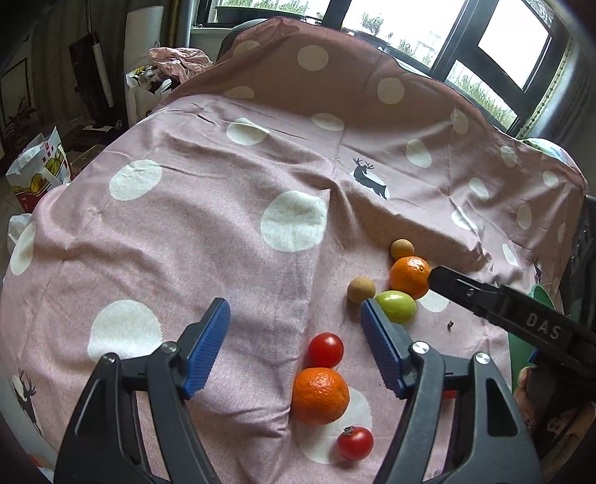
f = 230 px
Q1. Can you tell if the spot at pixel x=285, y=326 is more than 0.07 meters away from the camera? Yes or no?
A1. Yes

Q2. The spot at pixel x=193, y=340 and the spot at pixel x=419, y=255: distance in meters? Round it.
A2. 0.27 meters

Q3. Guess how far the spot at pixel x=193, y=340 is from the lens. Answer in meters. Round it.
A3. 0.08 meters

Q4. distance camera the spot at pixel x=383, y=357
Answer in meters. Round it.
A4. 0.08 meters

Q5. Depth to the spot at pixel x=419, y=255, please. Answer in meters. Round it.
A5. 0.26 meters

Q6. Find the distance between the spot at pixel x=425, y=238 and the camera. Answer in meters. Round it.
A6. 0.25 meters

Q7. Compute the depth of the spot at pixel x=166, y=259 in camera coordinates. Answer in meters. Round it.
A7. 0.17 meters

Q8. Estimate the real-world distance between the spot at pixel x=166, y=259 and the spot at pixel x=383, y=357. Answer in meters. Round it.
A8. 0.18 meters

